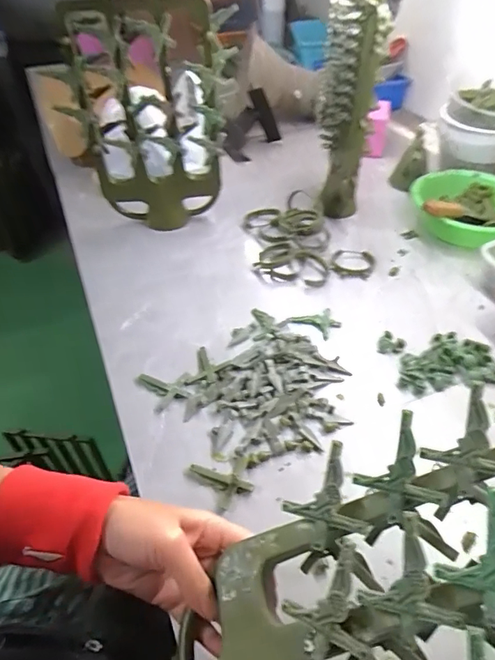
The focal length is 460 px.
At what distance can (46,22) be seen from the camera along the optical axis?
173.9 cm

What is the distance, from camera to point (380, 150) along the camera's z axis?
105.8cm

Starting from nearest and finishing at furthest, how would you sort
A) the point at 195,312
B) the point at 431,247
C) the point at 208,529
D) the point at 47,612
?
1. the point at 208,529
2. the point at 47,612
3. the point at 195,312
4. the point at 431,247

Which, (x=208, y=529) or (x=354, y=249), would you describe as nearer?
(x=208, y=529)

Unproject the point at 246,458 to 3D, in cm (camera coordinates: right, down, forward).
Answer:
(-0.1, 13.7, 48.5)

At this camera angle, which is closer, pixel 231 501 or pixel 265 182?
pixel 231 501

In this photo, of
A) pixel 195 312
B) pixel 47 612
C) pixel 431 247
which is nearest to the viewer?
pixel 47 612

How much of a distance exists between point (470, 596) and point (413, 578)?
0.127 feet

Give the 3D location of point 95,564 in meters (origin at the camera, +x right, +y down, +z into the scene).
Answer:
(-0.109, 0.168, 0.331)

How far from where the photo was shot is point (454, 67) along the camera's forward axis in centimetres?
111.2

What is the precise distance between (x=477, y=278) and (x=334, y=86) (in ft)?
1.224

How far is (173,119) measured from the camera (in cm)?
73.9

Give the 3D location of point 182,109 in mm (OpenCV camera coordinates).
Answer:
(-101, -341, 711)

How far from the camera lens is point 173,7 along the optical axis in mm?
649

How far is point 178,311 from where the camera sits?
66.6 cm

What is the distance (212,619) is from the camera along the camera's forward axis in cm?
32.6

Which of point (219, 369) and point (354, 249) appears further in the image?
point (354, 249)

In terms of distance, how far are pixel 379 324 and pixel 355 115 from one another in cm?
31.6

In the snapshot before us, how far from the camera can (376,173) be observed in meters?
0.946

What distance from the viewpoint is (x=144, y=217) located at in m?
0.851

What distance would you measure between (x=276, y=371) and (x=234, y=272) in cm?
22.2

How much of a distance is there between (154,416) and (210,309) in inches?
7.41

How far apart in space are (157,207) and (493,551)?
74.6 cm
